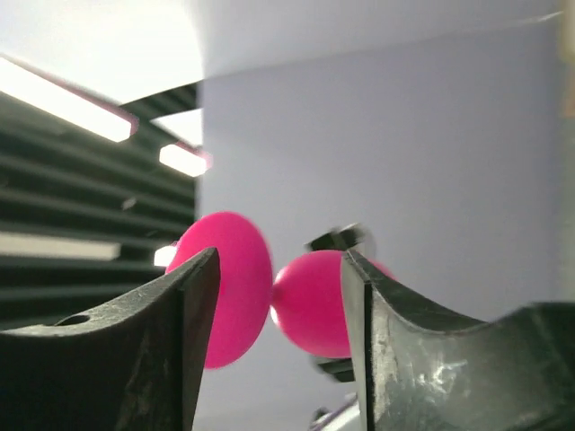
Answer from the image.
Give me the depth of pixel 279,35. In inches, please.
Approx. 32.5 inches.
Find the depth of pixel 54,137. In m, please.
Approx. 1.717 meters.
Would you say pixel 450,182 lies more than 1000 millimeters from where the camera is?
No.
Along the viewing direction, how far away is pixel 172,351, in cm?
Approx. 9.1 centimeters.
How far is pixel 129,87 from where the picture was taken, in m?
Approx. 1.101 meters.
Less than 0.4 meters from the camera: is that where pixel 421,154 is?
No.
